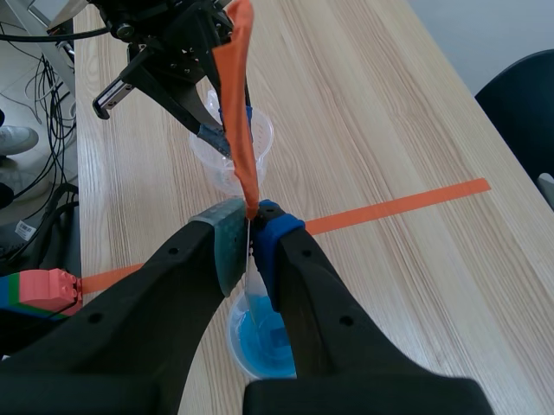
deeper object, the point at (x=438, y=21) vs the point at (x=459, y=176)	the point at (x=438, y=21)
the point at (x=438, y=21) to the point at (x=344, y=86) straight line	36.8 centimeters
the point at (x=344, y=86) distance from viewpoint	53.0 centimeters
the point at (x=390, y=264) depth from viewpoint	41.0 centimeters
the point at (x=190, y=116) distance from viewpoint	21.4 centimeters
